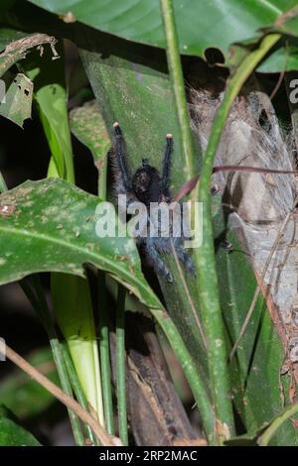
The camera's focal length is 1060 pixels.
Operator: length the black hairy spider please
Use inches. Just the number.
Robot: 5.1
Operator: Along the viewing direction, how far away is the large green leaf at pixel 147,138 (inches)? Just the number.
Robot: 32.0
Operator: In this picture, how far from the camera is the black hairy spider (inches)? Just the number.
Robot: 32.7
